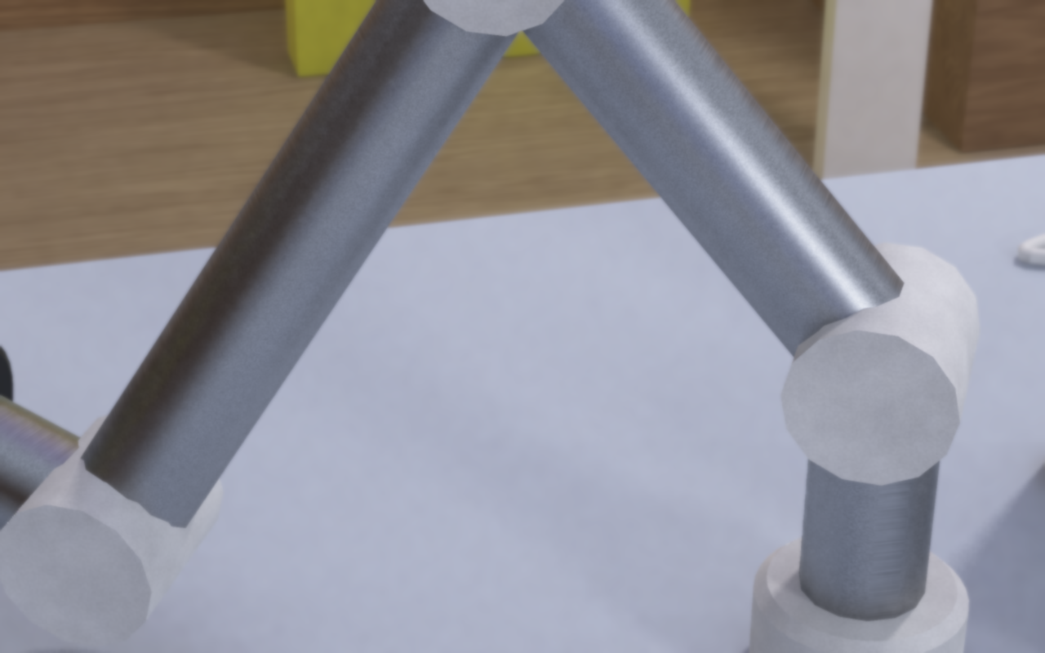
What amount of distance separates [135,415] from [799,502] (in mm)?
260

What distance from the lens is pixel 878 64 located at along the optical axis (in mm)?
2658

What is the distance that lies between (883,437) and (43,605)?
26.1 cm

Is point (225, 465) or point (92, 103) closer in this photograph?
point (225, 465)

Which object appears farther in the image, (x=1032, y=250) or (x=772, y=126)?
(x=1032, y=250)

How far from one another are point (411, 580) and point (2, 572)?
0.15 meters

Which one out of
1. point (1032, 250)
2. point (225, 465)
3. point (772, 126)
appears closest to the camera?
point (772, 126)

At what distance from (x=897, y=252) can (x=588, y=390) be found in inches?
8.90

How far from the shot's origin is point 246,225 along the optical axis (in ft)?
2.15

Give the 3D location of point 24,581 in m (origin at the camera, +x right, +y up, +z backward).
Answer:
(-0.152, -0.078, -0.684)

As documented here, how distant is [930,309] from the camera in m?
0.65

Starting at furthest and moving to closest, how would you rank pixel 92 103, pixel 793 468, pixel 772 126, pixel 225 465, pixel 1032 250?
pixel 92 103 > pixel 1032 250 > pixel 793 468 > pixel 225 465 > pixel 772 126

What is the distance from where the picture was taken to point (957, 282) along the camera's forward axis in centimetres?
67.3

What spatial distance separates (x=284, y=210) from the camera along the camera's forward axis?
64.6 cm

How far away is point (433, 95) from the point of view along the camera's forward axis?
2.074ft

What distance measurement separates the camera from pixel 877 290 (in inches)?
25.49

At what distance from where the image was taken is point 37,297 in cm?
94.2

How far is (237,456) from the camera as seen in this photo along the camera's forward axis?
836 millimetres

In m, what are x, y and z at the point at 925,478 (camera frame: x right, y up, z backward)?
(0.121, -0.046, -0.672)

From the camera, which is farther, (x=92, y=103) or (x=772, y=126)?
(x=92, y=103)

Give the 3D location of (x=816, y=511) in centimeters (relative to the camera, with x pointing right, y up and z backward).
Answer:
(9.0, -5.7, -68.5)

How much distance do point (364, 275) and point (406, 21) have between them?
34.2 centimetres
